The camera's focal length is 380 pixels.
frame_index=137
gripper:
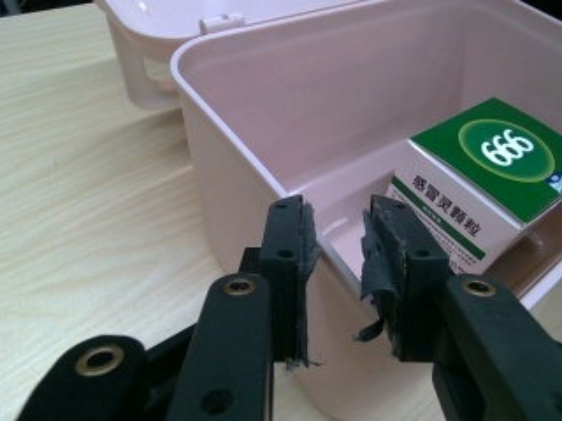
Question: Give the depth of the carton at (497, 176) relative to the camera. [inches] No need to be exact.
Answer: About 8 inches.

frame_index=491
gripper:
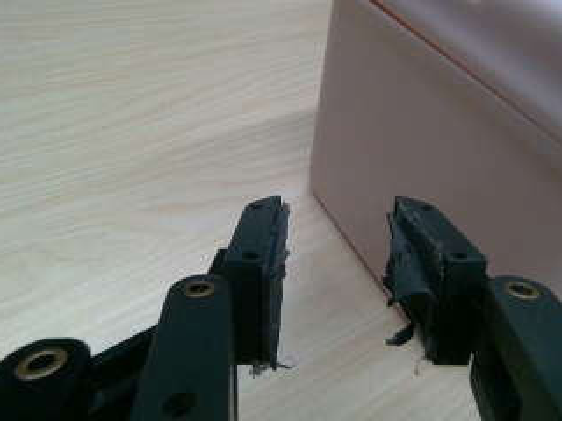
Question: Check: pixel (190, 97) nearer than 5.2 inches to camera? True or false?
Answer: False.

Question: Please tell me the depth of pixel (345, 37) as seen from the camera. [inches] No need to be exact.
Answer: About 6 inches.

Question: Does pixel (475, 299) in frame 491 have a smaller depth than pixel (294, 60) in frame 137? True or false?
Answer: True.

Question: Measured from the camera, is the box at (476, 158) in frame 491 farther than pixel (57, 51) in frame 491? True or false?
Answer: False.

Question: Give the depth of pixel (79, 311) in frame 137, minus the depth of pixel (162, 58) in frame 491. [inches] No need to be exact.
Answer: -5 inches.

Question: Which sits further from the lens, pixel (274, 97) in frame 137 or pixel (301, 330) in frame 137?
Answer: Pixel (274, 97) in frame 137.

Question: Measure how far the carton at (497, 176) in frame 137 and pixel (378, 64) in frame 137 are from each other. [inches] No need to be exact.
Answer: About 4 inches.

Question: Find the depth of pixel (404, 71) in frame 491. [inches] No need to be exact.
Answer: About 5 inches.

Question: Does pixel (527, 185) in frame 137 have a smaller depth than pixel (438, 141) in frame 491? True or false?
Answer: False.

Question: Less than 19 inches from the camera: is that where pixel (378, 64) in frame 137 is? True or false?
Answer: True.

